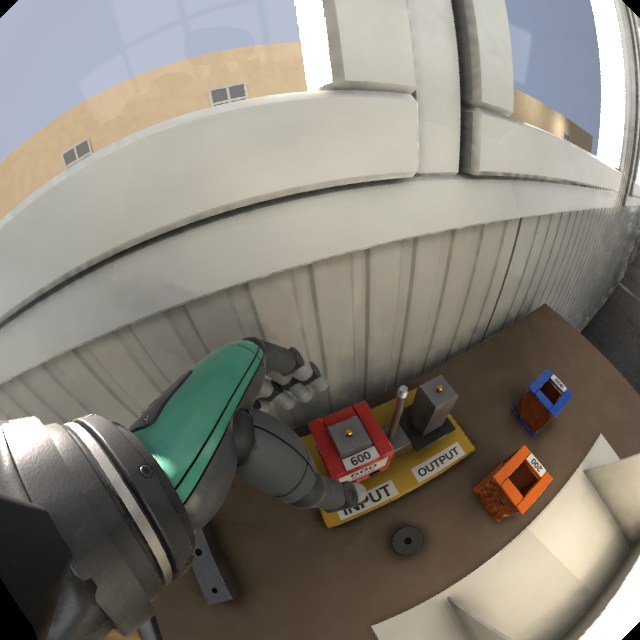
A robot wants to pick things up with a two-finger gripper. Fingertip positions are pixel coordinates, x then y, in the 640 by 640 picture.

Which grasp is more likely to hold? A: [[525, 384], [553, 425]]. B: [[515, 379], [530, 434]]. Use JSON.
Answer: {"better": "A", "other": "slips"}

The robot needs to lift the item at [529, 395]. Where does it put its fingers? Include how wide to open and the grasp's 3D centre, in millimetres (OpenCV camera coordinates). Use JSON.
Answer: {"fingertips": [[523, 385], [560, 420]], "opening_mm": 82, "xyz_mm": [310, 116, 266]}

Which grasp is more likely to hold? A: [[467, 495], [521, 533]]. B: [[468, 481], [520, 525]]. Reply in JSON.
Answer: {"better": "B", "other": "slips"}

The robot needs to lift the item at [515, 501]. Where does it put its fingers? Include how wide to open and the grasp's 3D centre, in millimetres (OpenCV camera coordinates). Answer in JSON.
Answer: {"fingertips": [[509, 451], [509, 523]], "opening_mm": 90, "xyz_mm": [215, 187, 202]}

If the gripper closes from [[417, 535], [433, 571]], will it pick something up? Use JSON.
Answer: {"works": false, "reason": "finger_hits_object"}

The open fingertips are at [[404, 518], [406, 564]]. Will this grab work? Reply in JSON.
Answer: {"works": true}

